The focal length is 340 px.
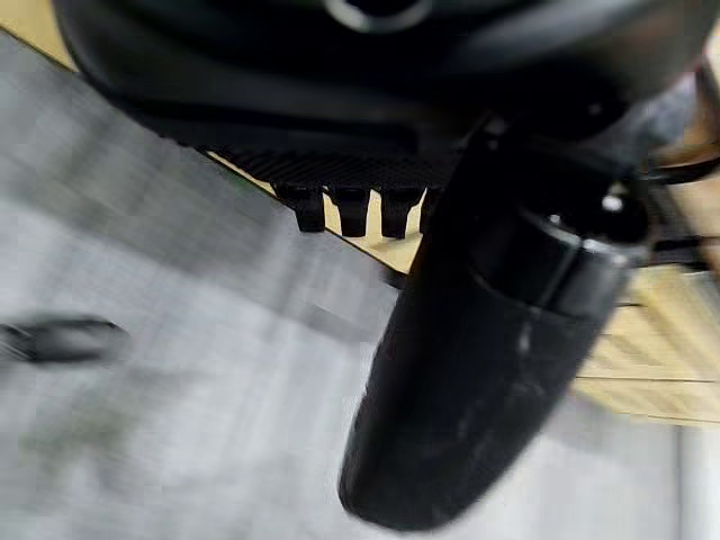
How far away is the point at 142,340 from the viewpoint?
22.56 inches

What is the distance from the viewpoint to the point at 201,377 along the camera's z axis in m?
0.615

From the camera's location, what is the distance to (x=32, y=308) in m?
0.503

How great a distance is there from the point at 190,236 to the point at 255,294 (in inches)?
6.10

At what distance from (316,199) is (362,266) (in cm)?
67.7

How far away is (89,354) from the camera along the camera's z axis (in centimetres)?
53.5

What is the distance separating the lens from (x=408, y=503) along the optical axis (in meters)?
0.069

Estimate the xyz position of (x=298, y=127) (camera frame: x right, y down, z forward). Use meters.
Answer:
(-0.012, -0.024, 0.052)

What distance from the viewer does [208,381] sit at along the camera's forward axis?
2.035 feet

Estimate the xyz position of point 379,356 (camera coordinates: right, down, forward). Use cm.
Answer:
(0.0, 1.4, 6.5)

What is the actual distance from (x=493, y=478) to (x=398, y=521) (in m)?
0.023

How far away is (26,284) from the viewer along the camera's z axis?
0.503 meters

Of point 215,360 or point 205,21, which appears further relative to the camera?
point 215,360

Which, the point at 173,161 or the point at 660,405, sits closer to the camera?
the point at 173,161

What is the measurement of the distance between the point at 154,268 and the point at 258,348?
228 mm

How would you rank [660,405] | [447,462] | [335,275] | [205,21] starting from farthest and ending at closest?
[660,405], [335,275], [447,462], [205,21]

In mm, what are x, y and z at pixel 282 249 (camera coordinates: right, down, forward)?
(-199, -72, 719)

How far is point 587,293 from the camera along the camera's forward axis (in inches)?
1.81

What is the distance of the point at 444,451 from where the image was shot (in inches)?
2.40

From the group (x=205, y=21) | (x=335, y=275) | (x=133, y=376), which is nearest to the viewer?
(x=205, y=21)

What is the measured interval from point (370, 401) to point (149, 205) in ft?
2.238

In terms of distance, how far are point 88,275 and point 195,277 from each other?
15.0cm

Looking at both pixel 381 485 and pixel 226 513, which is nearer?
pixel 381 485
